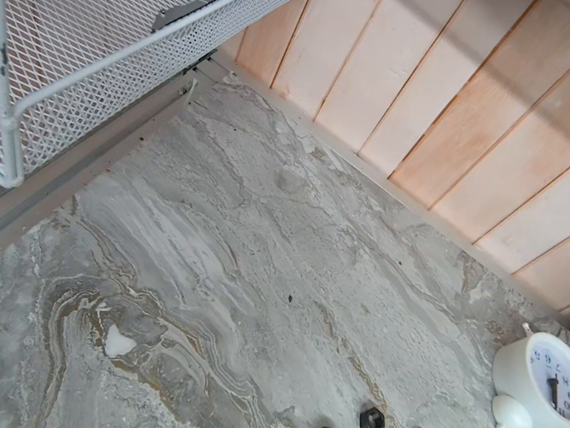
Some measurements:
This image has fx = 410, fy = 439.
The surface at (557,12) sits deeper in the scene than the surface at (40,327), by 7.9 centimeters.
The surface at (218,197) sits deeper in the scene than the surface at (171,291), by 6.4 centimeters.
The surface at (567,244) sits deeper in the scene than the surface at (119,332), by 17.3 centimeters.
